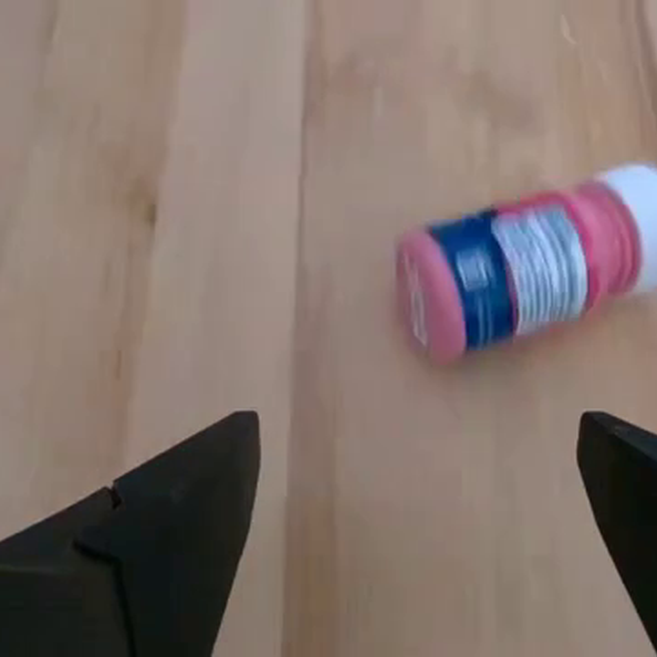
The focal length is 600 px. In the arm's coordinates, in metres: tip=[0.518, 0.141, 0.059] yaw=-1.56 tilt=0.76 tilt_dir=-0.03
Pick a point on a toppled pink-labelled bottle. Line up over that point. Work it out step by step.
Toppled pink-labelled bottle: at (542, 260)
Spot straight below the gripper: (396, 484)
Gap right in the picture: about 0.039 m
Gap up in the picture: about 0.058 m
Picture right, in the arm's axes = (cos(yaw), sin(yaw)) = (cos(-1.56), sin(-1.56)) = (0.011, -1.000)
Picture up, in the arm's axes = (-sin(yaw), cos(yaw)) = (1.000, 0.011)
Move = gap right * picture right + gap up * picture up = 0.039 * (0.011, -1.000) + 0.058 * (1.000, 0.011) = (0.058, -0.038) m
Target = tip + move = (0.518, 0.141) + (0.058, -0.038) = (0.576, 0.103) m
Length of the move = sqrt(0.058^2 + (-0.038)^2) = 0.069 m
Lined up to begin with (within 0.02 m)? 0.069 >= 0.02, so no
